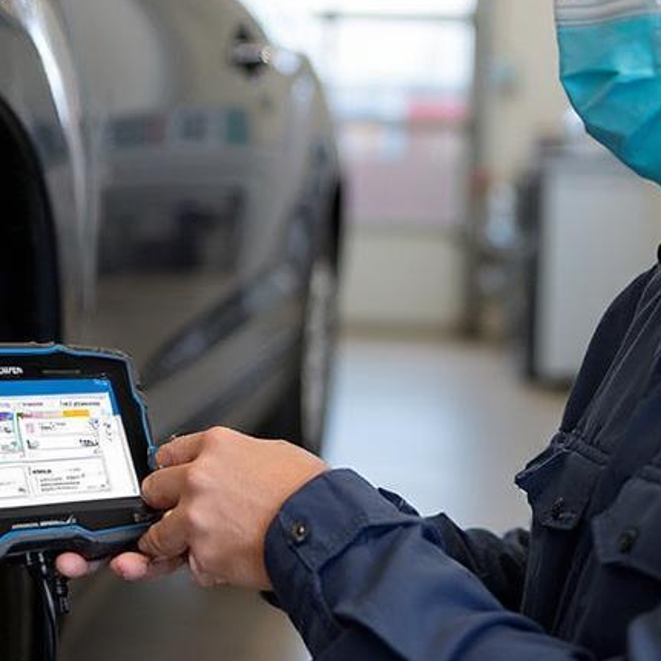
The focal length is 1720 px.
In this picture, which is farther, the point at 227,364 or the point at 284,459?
the point at 227,364

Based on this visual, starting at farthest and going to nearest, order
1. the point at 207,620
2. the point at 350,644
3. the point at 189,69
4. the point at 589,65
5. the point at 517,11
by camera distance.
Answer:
the point at 517,11 → the point at 207,620 → the point at 189,69 → the point at 589,65 → the point at 350,644

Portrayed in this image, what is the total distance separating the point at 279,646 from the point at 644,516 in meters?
2.08

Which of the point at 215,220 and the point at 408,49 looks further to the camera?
the point at 408,49

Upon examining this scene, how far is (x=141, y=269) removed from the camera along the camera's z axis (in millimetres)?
1907

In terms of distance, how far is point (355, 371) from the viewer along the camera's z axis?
6945 millimetres

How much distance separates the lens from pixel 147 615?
309 centimetres

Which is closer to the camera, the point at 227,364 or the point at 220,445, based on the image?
the point at 220,445

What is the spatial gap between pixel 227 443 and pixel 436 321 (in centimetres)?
809

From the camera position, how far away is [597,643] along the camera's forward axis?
917 millimetres

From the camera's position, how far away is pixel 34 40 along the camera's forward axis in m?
1.50

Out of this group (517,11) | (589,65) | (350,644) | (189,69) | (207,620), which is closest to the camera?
(350,644)

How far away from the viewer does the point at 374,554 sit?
2.89 feet

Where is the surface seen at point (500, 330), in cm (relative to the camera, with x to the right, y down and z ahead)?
(86, 0, 875)

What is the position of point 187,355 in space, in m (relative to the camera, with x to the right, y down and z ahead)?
(-0.18, 0.03, 2.19)

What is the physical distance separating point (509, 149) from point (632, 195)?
2.07 metres

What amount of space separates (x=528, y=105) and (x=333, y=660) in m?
8.12

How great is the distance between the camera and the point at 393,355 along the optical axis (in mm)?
7699

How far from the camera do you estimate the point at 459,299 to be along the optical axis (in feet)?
29.5

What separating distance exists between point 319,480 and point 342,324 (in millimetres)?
8112

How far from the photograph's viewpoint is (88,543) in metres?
1.05

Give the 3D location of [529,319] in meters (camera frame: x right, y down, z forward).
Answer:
(0.80, -0.04, 7.02)

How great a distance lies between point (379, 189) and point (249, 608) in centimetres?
605
